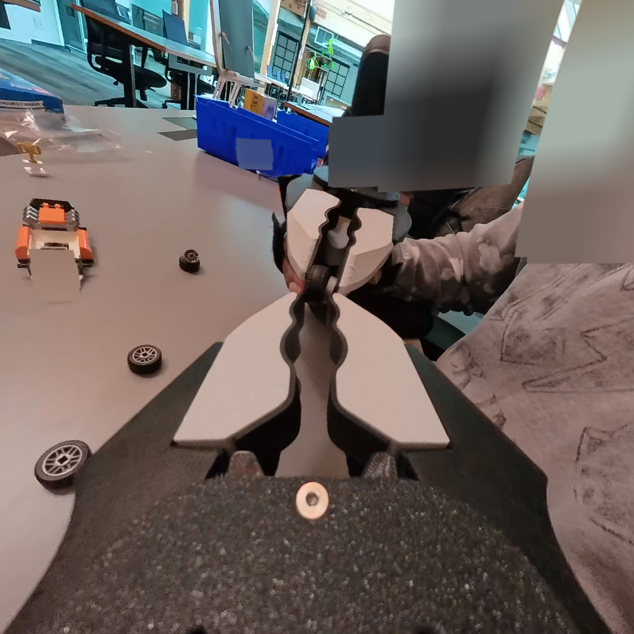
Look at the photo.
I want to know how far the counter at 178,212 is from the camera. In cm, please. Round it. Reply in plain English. Seen from the camera, the counter at 178,212 lies at a depth of 38 cm.
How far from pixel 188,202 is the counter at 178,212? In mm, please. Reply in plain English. The distance separating the counter at 178,212 and pixel 188,202 is roughly 46 mm.
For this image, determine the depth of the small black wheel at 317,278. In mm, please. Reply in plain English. The z-distance from the camera to the small black wheel at 317,278 is 132 mm.
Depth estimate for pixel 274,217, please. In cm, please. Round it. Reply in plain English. Pixel 274,217 appears at a camera distance of 20 cm.
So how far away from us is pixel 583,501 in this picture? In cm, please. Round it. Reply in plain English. The camera is separated from pixel 583,501 by 13 cm.
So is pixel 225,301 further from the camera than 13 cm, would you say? Yes.
